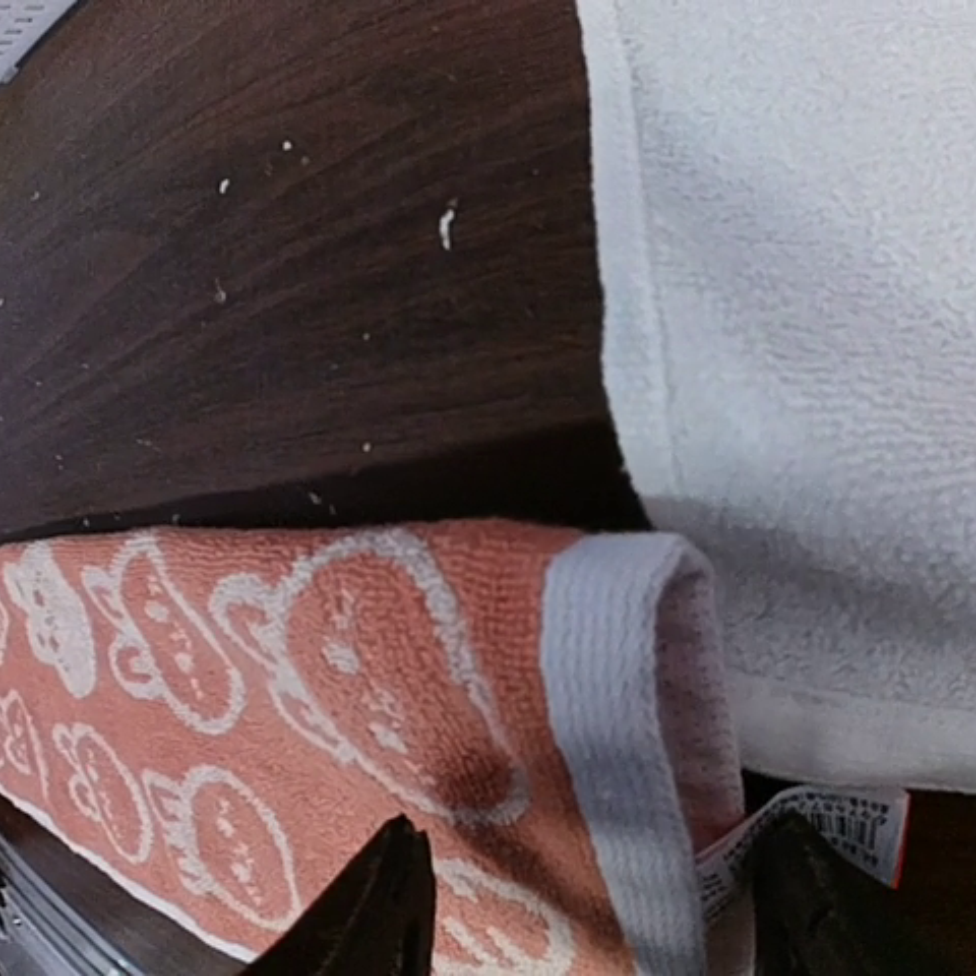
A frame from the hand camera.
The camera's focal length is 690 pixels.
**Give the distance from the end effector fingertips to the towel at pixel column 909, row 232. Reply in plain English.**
The fingertips are 9.6 centimeters from the towel at pixel column 909, row 232.

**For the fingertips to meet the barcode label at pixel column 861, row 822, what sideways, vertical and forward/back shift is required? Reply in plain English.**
You'd move 3.6 centimeters to the right, 1.2 centimeters up and 0.7 centimeters back.

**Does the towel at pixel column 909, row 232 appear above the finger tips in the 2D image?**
Yes.

